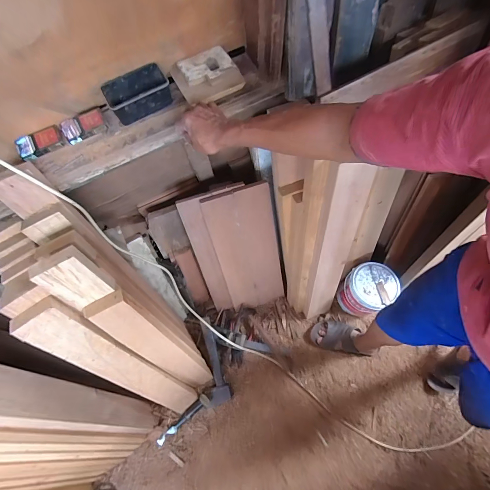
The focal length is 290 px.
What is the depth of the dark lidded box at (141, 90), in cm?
67.8
